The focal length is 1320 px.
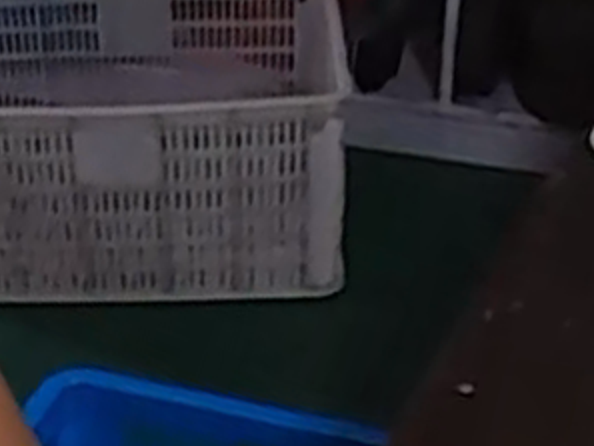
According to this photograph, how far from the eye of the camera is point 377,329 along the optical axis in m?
1.65

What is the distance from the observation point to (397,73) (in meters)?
2.05

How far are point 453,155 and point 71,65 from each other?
0.56m

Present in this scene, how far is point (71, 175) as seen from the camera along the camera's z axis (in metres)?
1.64

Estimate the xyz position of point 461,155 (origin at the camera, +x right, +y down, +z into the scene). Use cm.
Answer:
(22.7, -9.4, 192.8)

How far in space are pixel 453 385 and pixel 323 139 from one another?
3.757ft

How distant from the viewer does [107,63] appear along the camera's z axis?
191.5 cm

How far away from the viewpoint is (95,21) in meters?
1.85

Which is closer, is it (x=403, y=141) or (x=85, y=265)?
(x=85, y=265)

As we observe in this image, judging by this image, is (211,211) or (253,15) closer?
(211,211)

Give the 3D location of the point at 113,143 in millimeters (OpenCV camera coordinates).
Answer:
(-230, -101, 1654)

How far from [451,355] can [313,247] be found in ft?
3.91

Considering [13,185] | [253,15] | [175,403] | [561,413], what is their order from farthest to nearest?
[253,15], [13,185], [175,403], [561,413]

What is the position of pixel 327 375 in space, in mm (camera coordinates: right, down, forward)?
(37, 192, 1684)

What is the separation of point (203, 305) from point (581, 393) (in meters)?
1.25

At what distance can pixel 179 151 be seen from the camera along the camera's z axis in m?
1.66

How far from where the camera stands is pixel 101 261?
167.3cm

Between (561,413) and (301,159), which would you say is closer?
(561,413)

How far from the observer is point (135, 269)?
1.69 metres

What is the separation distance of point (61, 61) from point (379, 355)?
2.102 feet

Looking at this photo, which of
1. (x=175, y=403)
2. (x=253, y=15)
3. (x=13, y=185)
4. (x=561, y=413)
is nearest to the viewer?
(x=561, y=413)

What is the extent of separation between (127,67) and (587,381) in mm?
1506

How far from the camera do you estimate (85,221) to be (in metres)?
1.65
